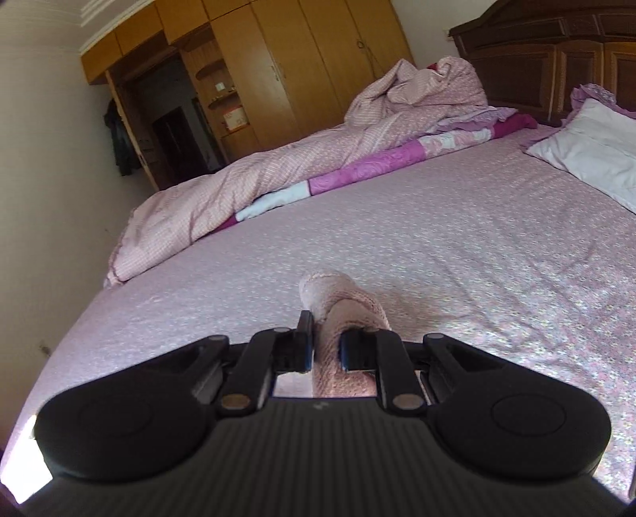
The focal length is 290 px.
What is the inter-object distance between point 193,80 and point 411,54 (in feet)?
6.955

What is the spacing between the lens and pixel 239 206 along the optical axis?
1.021 meters

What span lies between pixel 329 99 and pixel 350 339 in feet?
8.350

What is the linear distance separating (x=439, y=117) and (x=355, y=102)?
0.385 m

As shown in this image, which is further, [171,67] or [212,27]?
[171,67]

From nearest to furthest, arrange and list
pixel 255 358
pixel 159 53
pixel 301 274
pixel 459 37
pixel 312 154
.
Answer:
pixel 255 358
pixel 301 274
pixel 312 154
pixel 459 37
pixel 159 53

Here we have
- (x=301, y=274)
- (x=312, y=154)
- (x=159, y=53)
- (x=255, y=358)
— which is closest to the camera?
(x=255, y=358)

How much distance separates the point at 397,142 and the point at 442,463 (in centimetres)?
106.9

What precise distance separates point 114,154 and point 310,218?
265.6 cm

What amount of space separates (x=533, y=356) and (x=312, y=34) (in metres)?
2.627

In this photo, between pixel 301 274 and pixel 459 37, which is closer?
pixel 301 274

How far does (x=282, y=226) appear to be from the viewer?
841 mm

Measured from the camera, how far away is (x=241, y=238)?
2.897ft

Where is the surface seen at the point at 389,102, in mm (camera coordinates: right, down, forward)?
(292, -606, 1158)

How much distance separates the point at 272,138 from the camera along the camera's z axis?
2453 mm

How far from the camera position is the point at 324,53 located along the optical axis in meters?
2.134

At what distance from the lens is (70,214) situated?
1659mm

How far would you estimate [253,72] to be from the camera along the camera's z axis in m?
2.182

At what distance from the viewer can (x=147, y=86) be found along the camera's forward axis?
9.424 feet

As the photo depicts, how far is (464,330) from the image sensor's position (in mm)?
325

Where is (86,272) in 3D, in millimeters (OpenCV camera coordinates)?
(-1766, 221, 1693)

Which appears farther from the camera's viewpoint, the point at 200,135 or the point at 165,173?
the point at 200,135

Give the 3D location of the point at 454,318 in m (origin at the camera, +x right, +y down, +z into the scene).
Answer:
(0.171, 0.098, 0.348)
